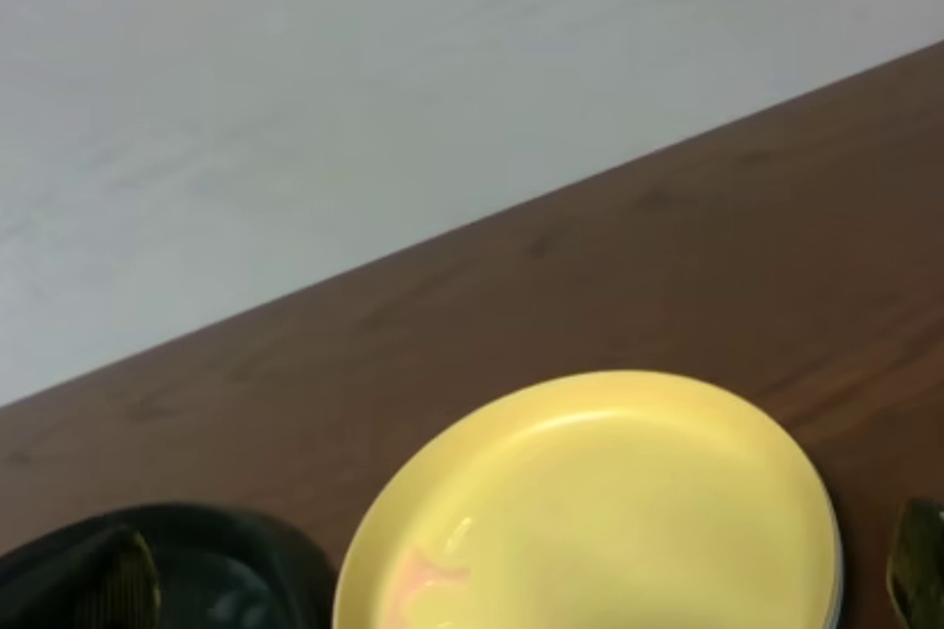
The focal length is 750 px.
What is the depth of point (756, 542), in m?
0.272
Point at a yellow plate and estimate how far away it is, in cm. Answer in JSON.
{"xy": [591, 572], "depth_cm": 29.0}
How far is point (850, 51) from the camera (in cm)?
60.3
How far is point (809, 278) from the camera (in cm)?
41.1
